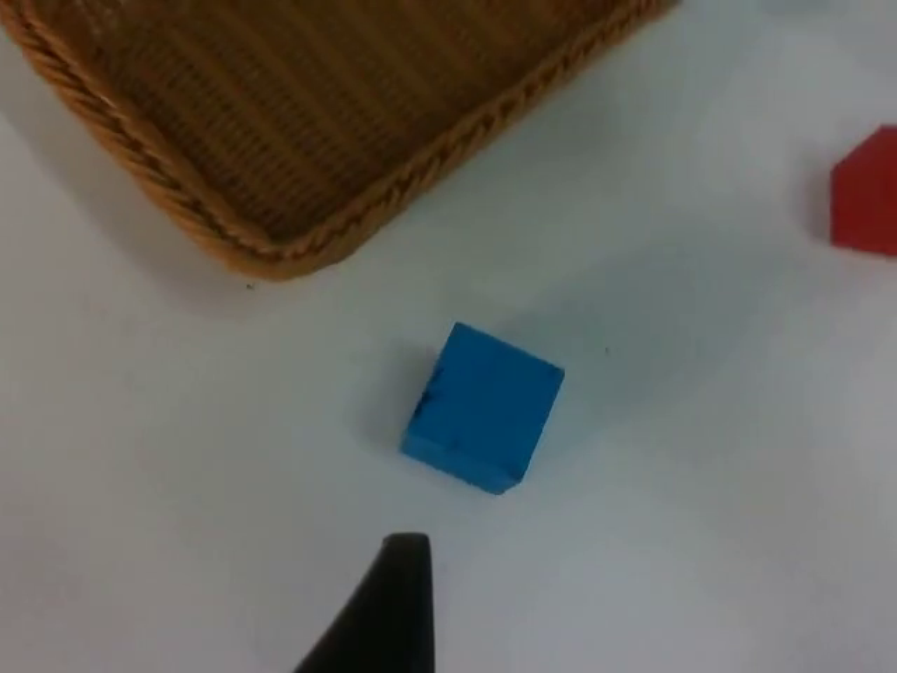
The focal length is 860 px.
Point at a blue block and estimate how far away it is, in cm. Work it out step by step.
Pixel: (484, 407)
Opposite edges: (454, 476), (513, 346)
Size in pixels = √((513 − 454)² + (476 − 346)²) = 143 px
True size ≈ 6.2 cm
Depth = focal length × true size / size in pixels = 860 × 6.2 / 143 = 37.3 cm
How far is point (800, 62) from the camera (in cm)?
50.5
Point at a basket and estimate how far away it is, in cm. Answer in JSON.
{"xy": [282, 125], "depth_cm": 41.1}
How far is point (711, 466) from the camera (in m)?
0.402
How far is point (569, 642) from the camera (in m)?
0.363
